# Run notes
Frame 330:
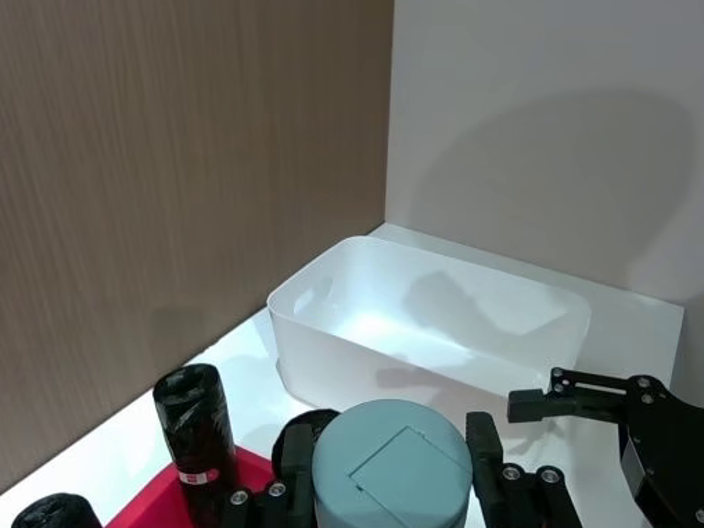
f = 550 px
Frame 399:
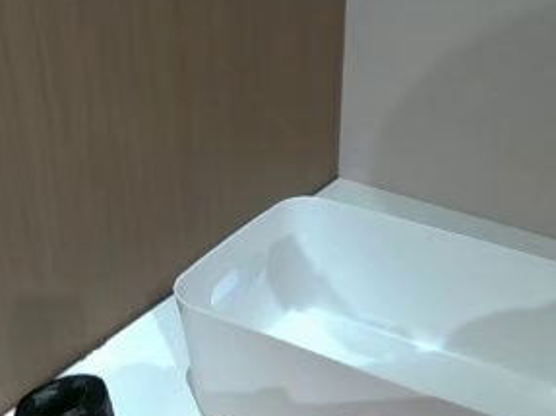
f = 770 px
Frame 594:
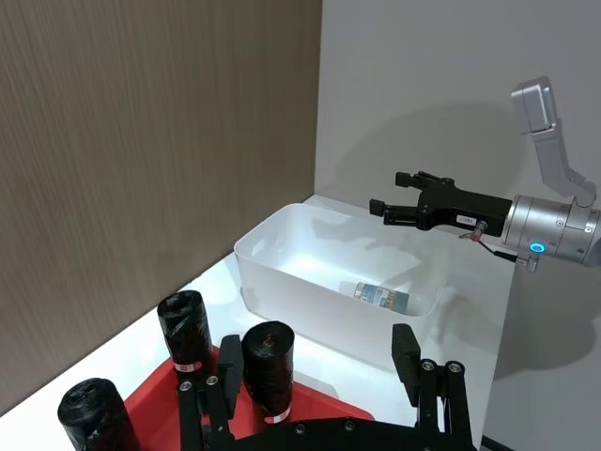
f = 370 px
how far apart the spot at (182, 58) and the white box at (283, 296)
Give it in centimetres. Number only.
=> 36.6
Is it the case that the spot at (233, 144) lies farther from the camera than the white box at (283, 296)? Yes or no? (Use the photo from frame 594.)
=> Yes.
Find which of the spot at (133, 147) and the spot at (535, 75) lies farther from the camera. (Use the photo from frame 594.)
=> spot at (535, 75)
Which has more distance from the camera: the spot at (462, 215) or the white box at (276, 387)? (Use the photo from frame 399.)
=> spot at (462, 215)
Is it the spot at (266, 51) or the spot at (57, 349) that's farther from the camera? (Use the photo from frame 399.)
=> spot at (266, 51)
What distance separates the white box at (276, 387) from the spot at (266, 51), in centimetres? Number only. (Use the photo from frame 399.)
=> 37.9
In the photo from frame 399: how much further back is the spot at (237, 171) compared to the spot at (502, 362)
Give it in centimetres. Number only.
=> 15.4
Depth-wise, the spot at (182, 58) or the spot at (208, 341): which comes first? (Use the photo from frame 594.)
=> spot at (208, 341)
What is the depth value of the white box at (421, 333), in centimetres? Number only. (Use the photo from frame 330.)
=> 69.4
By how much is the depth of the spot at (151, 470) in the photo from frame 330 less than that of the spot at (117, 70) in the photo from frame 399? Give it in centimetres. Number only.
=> 9.2
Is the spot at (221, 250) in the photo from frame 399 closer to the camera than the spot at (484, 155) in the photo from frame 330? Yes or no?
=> Yes.
